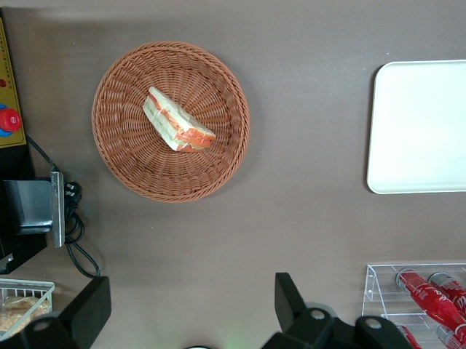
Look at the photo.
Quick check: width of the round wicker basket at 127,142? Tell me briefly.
I'd say 29.2 cm.
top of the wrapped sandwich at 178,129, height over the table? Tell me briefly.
It reaches 12.9 cm.
